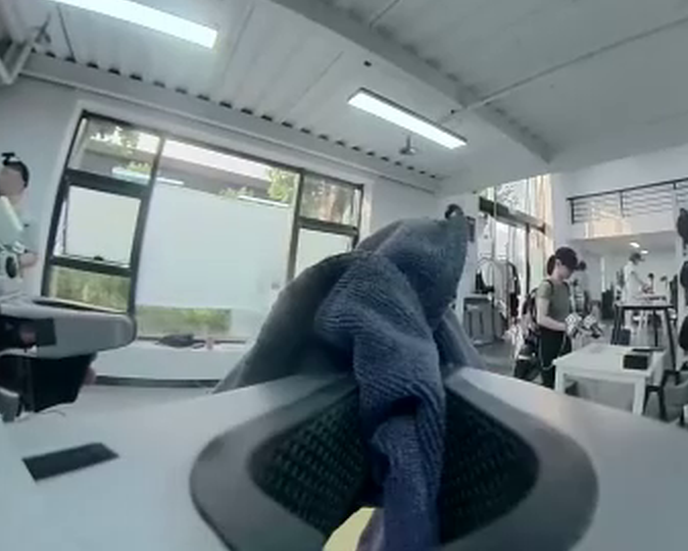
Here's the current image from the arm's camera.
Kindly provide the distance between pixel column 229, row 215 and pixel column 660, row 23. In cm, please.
Around 438 centimetres.
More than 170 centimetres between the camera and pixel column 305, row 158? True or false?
True.
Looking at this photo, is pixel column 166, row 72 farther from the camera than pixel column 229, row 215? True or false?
False.
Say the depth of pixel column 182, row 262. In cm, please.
338 centimetres, roughly.
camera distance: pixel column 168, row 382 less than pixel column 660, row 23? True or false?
False.
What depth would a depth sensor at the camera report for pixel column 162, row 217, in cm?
It's about 323 centimetres away.
